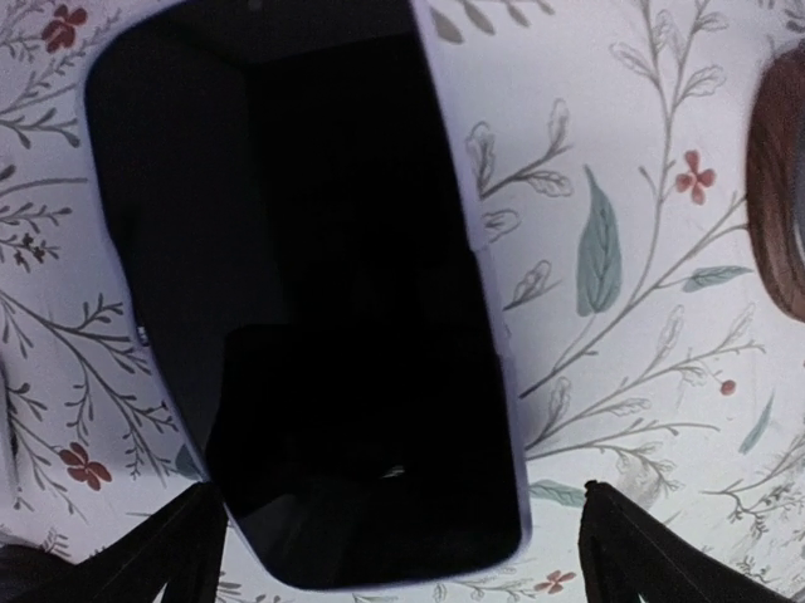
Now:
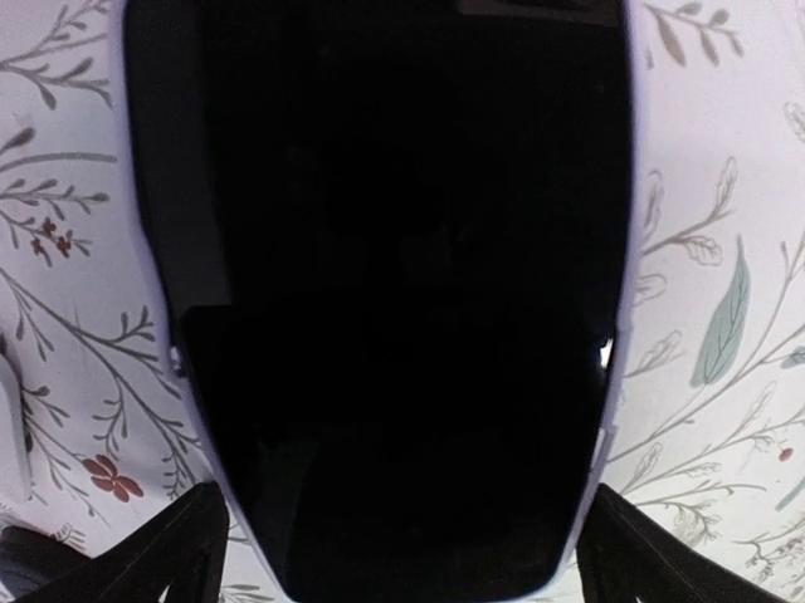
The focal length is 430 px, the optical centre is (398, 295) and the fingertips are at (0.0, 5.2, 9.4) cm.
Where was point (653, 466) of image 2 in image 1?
[567, 404]
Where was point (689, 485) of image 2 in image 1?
[619, 425]
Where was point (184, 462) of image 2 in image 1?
[140, 436]
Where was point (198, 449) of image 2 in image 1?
[150, 420]
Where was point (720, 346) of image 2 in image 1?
[598, 273]
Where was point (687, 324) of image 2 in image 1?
[553, 254]
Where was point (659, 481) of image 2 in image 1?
[581, 421]
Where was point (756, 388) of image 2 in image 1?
[660, 314]
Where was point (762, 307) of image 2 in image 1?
[636, 230]
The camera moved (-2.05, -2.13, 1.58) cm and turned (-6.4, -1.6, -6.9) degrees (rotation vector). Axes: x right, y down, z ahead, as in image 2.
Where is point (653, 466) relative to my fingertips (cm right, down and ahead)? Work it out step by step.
In image 1: (567, 404)
Lens distortion: too large to triangulate
Estimated depth: about 9.0 cm
Right of the camera: about 6.5 cm
Down from the camera: about 4.3 cm
From the fingertips = (right, down, depth) - fingertips = (6.5, 4.3, 9.0) - (0.0, 5.2, 9.4) = (6.5, -0.9, -0.4) cm
If I closed now, would that point be between the fingertips? no
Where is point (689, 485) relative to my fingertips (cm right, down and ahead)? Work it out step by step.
In image 1: (619, 425)
Lens distortion: too large to triangulate
Estimated depth: about 9.4 cm
Right of the camera: about 8.3 cm
Down from the camera: about 5.4 cm
From the fingertips = (right, down, depth) - fingertips = (8.3, 5.4, 9.4) - (0.0, 5.2, 9.4) = (8.3, 0.2, 0.0) cm
If I closed now, would that point be between the fingertips? no
